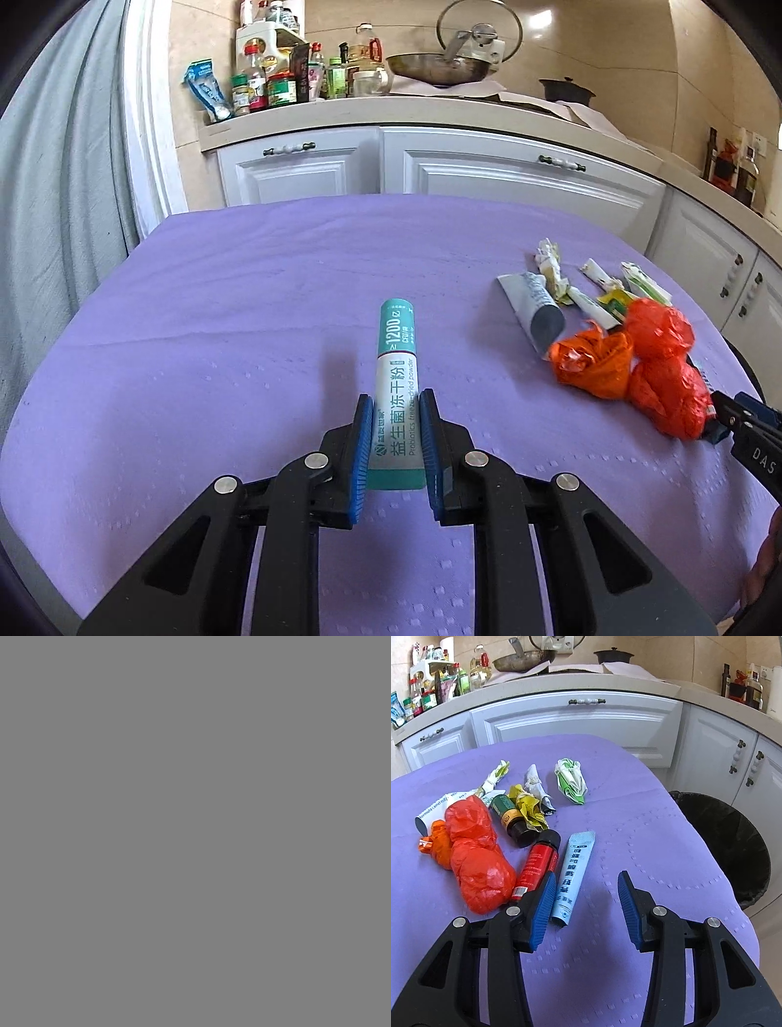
Looking at this photo, what's the depth of the teal-and-white tube located at (398, 377)? Use cm. Tell me briefly. Answer: Roughly 12.0 cm from the viewpoint.
In this photo, does the purple tablecloth located at (235, 313) lie less than 40 cm from the point the shot was taken from? Answer: Yes
Find the depth of point (597, 434). Use cm. Tell me briefly. Answer: 13.2 cm from the camera.
Where along the depth axis is point (436, 308), counting from the camera? Use cm. Tell me briefly. Answer: I'd say 21.8 cm.
In this image, which is closer: point (365, 431) or point (206, 380)? Tell me briefly. Answer: The closer one is point (365, 431).
which of point (416, 312) and point (244, 245) does the camera see from farther away
Tell me briefly. Answer: Probably point (244, 245).
Need depth of point (563, 117) from the camera. Use cm. Tell me briefly. Answer: Close to 51.3 cm.
